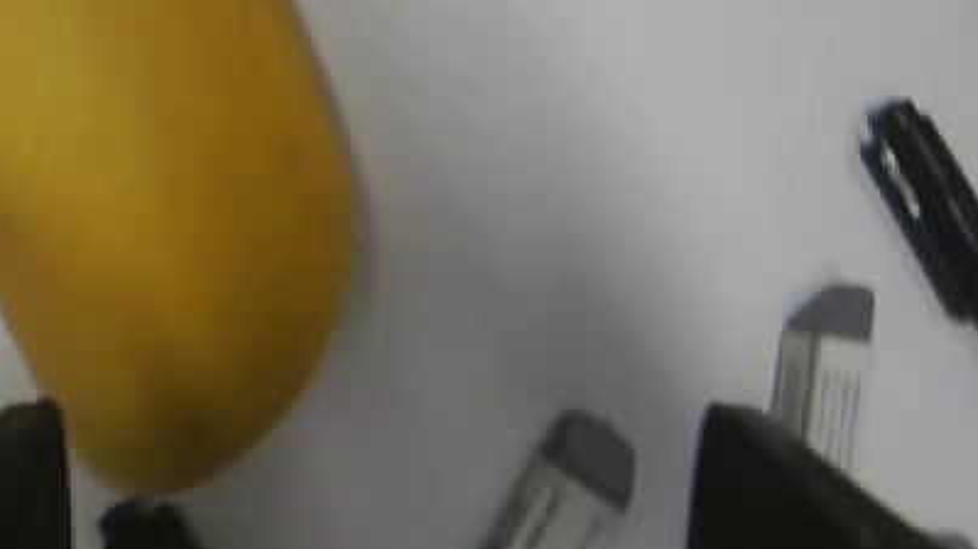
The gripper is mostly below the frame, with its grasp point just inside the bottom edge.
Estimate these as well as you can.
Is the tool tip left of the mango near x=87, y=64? No.
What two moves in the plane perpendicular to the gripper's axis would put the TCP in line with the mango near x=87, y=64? The gripper should go 4.1 centimeters to the left and 2.8 centimeters up.
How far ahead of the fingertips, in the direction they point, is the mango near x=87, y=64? Around 6.9 centimeters to go.
